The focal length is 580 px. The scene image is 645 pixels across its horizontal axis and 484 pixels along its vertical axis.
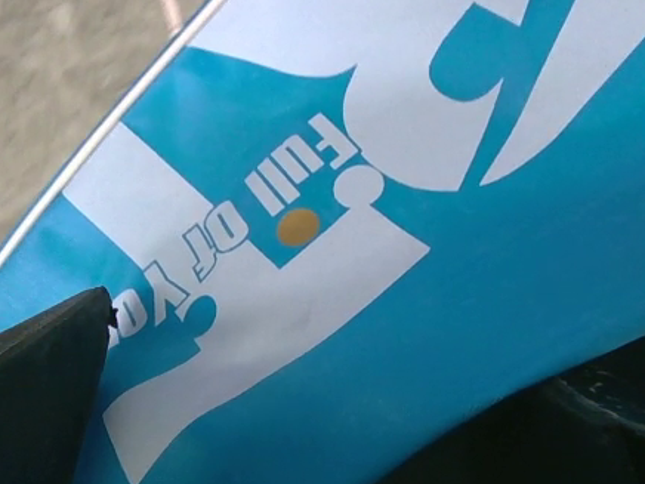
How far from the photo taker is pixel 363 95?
0.139m

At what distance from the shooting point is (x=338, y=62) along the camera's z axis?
14.2 centimetres

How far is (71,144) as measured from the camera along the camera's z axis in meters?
0.190

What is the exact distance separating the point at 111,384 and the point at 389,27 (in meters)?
0.115

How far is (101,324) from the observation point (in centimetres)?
14.0

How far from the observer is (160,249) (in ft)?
0.507

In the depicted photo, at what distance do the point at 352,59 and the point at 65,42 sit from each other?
11.0 centimetres

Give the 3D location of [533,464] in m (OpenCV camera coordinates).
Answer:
(0.033, 0.035, 0.093)

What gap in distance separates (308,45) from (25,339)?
0.094 m

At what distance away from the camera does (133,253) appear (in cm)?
15.7

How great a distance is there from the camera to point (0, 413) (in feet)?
0.306

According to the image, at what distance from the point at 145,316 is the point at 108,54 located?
94mm

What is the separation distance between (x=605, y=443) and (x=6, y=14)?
0.214 meters

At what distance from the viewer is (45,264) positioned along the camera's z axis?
0.546ft

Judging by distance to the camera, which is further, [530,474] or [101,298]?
[101,298]

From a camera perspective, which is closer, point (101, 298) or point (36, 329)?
point (36, 329)

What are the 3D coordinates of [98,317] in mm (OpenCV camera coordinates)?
(-55, 18, 139)

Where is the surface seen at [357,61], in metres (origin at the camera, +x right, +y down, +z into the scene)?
(0.008, -0.044, 0.140)

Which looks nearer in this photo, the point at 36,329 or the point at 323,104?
the point at 36,329

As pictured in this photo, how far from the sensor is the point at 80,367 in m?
0.127
